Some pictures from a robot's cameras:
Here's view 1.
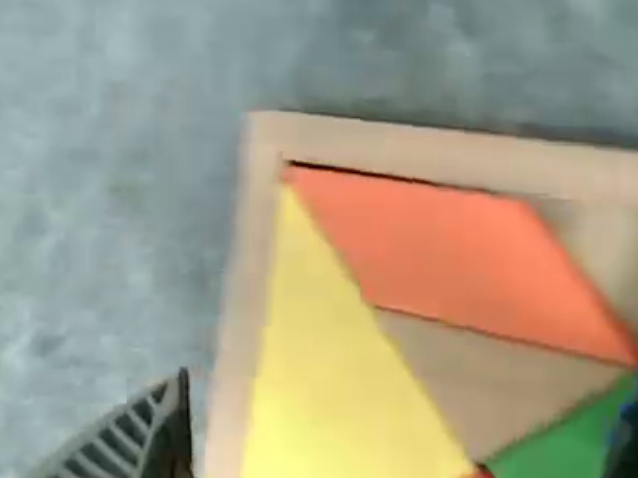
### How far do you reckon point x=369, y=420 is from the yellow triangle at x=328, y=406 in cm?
1.0 cm.

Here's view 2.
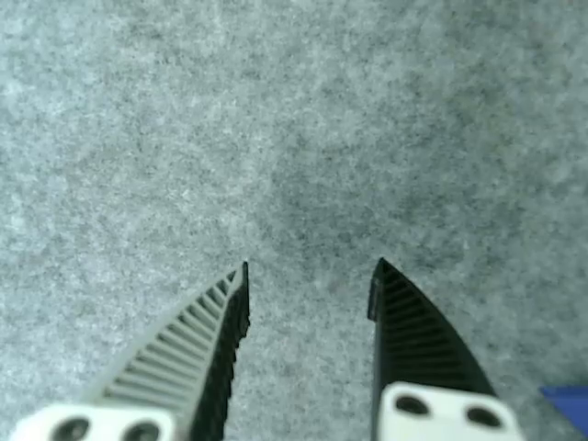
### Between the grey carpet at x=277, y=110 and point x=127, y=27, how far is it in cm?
5.0 cm.

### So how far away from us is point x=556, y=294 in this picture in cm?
13.2 cm.

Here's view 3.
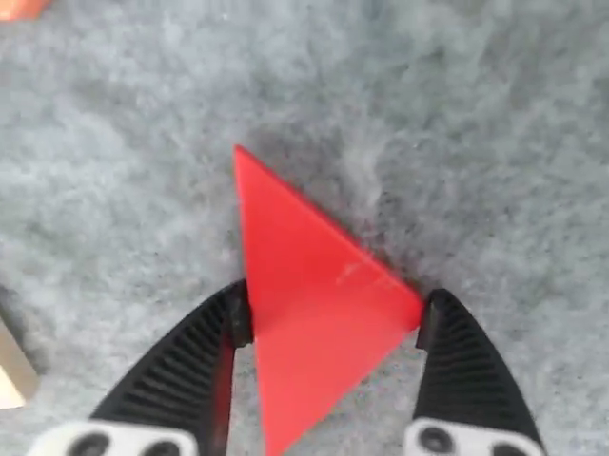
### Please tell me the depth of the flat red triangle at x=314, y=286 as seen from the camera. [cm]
11.2 cm.

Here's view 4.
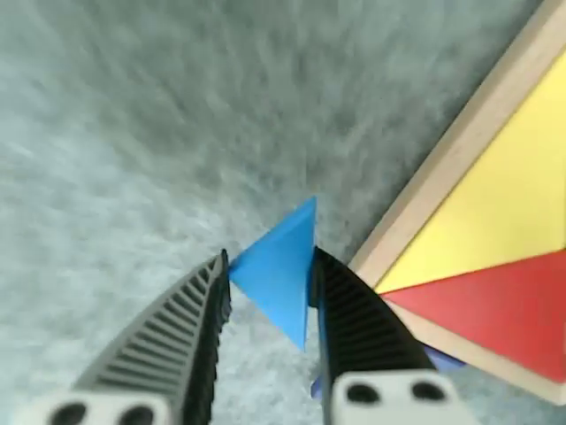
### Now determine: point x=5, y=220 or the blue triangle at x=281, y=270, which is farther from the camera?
Point x=5, y=220.

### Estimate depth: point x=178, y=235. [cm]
15.6 cm.

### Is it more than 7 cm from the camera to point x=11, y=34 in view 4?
Yes.

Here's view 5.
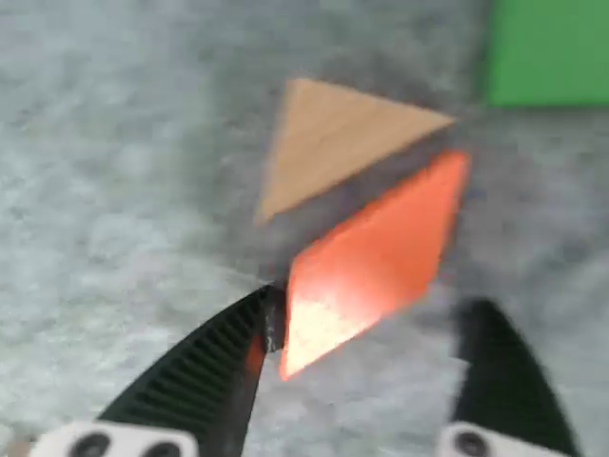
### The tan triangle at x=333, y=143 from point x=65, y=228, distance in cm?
7.7 cm.

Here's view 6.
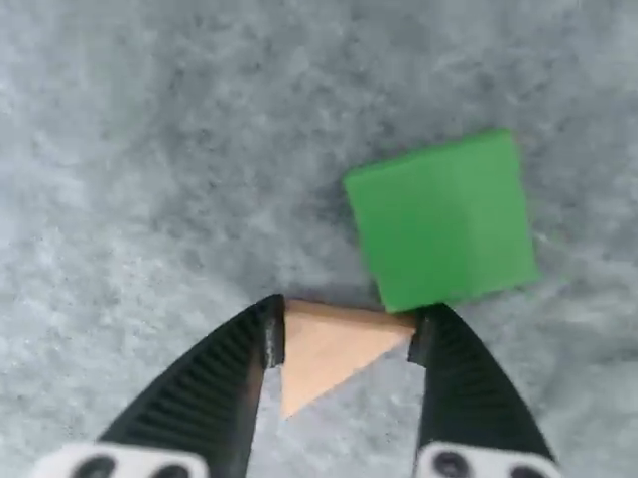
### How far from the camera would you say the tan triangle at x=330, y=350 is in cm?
11.5 cm.

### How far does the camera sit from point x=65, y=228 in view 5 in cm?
11.7 cm.

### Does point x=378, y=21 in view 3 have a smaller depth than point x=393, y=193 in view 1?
Yes.

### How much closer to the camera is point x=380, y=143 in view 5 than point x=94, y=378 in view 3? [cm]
4.4 cm.

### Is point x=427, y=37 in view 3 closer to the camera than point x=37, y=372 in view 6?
Yes.

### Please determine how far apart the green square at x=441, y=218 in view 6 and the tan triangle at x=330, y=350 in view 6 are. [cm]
4.5 cm.

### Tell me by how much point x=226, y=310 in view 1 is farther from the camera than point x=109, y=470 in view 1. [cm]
7.1 cm.

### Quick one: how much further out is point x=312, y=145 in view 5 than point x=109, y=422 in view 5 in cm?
2.1 cm.

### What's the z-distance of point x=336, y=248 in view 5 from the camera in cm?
9.9 cm.

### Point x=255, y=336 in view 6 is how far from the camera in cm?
10.7 cm.

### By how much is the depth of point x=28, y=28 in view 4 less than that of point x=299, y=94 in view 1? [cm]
3.5 cm.

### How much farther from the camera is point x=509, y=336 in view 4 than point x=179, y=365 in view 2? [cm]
7.4 cm.

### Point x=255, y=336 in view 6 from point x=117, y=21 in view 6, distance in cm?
7.3 cm.

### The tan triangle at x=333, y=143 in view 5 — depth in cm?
9.8 cm.

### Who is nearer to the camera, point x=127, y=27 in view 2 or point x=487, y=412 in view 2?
Point x=487, y=412 in view 2.

